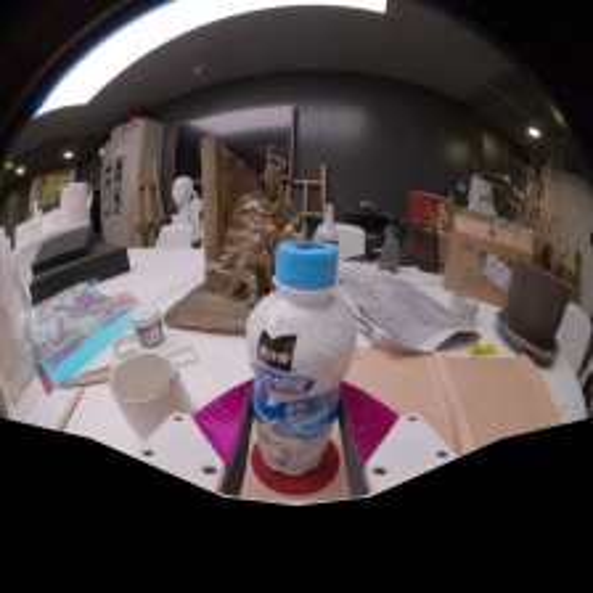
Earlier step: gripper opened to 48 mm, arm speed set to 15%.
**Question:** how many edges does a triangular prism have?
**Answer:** 9 edges

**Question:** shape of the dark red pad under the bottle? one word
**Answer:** Round

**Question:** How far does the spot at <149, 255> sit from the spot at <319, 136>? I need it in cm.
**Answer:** about 200.1 cm

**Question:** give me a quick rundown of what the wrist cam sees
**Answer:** A plastic bottle with a blue cap is held up close between the gripper's jaws, over a cluttered white table. Around it are a mug, papers, a brown sculpture, cardboard and a pot with dried branches. Behind the table are a white bust, wooden easels, a large screen and a dark wall.

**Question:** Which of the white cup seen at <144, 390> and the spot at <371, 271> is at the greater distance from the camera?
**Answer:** the spot at <371, 271>

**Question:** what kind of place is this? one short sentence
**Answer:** It looks like an indoor art studio or workroom.

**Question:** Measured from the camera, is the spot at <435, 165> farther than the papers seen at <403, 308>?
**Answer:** yep

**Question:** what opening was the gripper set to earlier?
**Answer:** 48 mm

